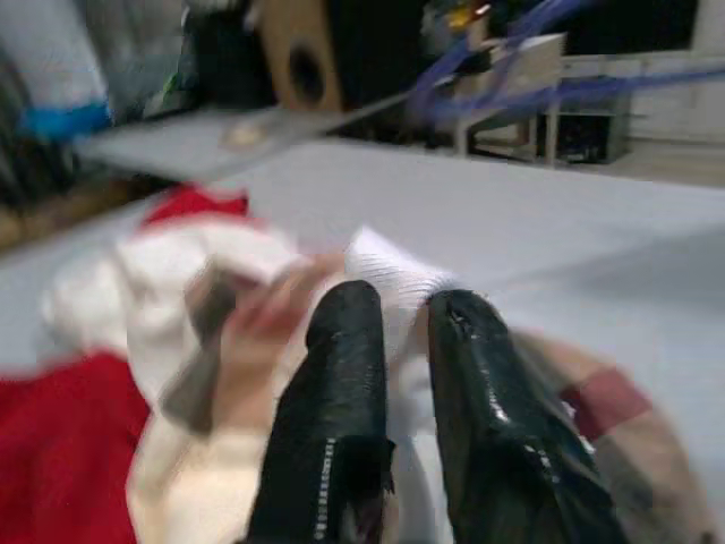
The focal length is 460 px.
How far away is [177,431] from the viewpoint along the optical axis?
9.22 inches

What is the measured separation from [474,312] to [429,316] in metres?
0.010

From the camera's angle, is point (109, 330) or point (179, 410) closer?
point (179, 410)

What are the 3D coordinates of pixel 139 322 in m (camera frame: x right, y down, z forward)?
(-0.168, 0.033, 0.342)

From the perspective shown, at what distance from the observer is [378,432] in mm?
61

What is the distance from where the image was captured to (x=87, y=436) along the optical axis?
0.263m

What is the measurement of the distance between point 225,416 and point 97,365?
13.9cm

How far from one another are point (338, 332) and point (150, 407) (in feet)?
0.815

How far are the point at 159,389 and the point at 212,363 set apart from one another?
4.5 centimetres

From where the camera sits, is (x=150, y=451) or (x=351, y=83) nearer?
(x=150, y=451)

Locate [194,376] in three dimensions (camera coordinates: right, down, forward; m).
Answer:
(-0.096, 0.056, 0.258)

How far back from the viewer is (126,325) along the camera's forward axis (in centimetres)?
36.1

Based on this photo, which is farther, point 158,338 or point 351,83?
point 351,83

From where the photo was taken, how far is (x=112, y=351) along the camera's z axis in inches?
13.11

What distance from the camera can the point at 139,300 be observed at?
395 millimetres

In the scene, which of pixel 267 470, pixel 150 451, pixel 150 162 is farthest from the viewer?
pixel 150 162

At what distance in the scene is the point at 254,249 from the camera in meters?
0.405

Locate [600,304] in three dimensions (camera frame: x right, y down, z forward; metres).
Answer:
(0.167, 0.019, 0.323)

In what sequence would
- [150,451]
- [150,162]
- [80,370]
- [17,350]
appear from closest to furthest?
[150,451] → [80,370] → [17,350] → [150,162]

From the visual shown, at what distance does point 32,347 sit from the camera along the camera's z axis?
403 mm

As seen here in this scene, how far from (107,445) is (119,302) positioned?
6.77 inches

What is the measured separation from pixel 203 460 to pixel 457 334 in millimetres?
185

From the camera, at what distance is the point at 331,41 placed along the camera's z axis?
84.4 cm
